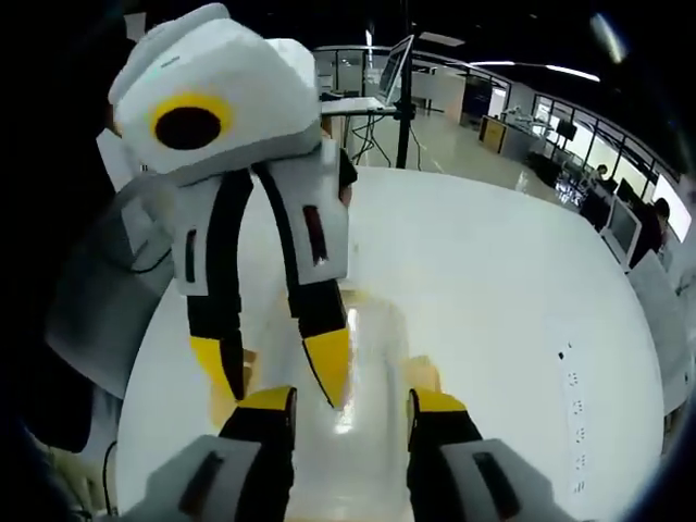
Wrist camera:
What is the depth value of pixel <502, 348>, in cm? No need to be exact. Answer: about 22 centimeters
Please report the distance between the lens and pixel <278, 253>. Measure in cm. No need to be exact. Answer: about 32 centimeters
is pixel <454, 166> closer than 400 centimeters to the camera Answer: yes
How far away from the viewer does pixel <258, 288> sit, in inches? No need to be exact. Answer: about 11 inches
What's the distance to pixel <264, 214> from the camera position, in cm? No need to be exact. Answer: about 39 centimeters
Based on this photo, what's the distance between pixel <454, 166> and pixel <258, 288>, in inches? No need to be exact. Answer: about 127 inches
